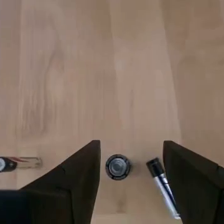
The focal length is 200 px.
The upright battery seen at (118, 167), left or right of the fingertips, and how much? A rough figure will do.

1 centimeter to the left, roughly.

